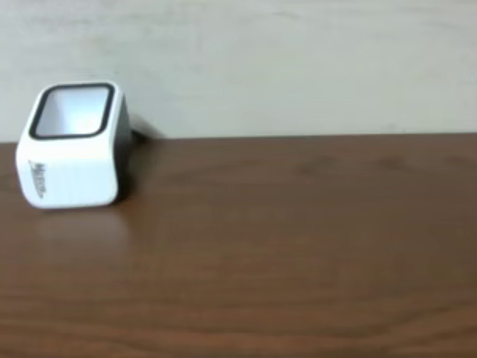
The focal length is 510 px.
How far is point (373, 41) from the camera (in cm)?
55.5
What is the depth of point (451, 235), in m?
0.430
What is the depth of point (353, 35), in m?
0.552
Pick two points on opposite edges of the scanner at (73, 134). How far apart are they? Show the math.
True size ≈ 12.1 cm
Endpoints: (73, 84), (73, 206)
Size in pixels = 206 - 84 = 122 px
